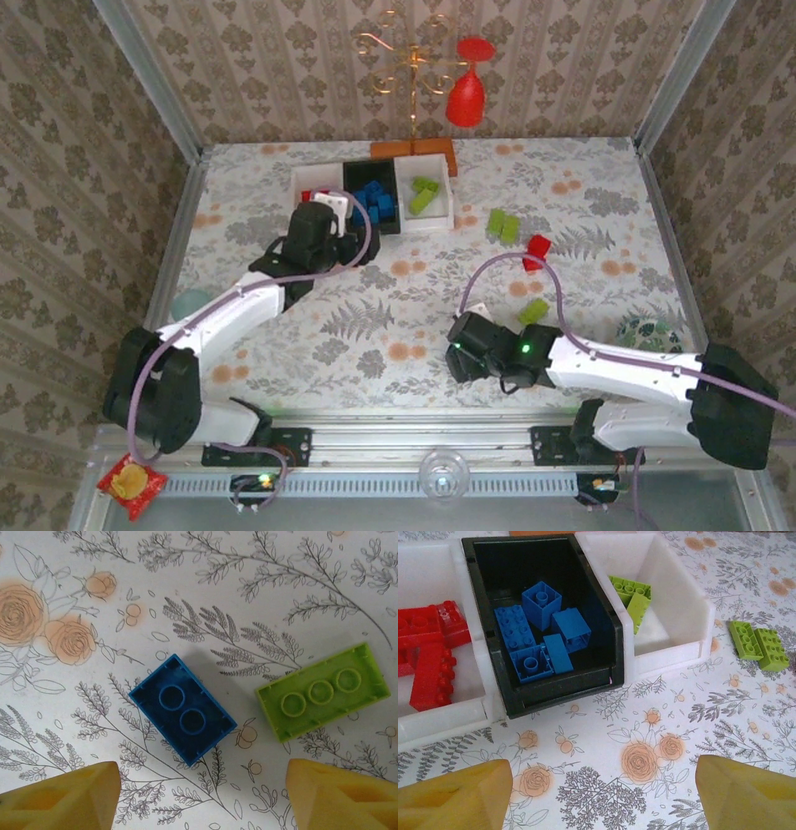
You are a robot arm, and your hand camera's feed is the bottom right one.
fingers to the blue bricks at pixel x=539, y=604 how far
Report lengths in mm. No need to be exact.

Approximately 227 millimetres.

What's the camera depth reading for the red bricks at pixel x=425, y=649 (mm)? No need to be exact.

Approximately 228 millimetres.

The red bricks at pixel x=425, y=649 sit on which side of the fingers, left or right?

Left.

